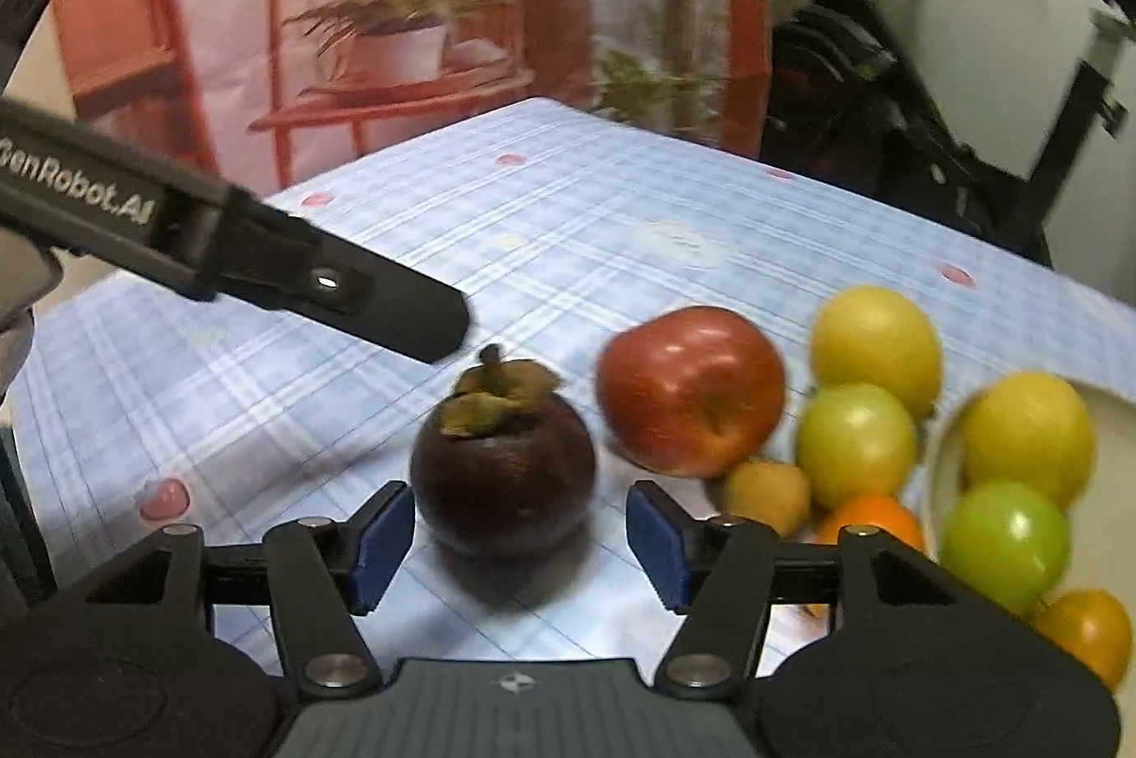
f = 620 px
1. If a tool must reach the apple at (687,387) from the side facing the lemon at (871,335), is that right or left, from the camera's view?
right
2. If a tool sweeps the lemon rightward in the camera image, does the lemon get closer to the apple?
no
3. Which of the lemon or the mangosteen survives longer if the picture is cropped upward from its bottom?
the lemon
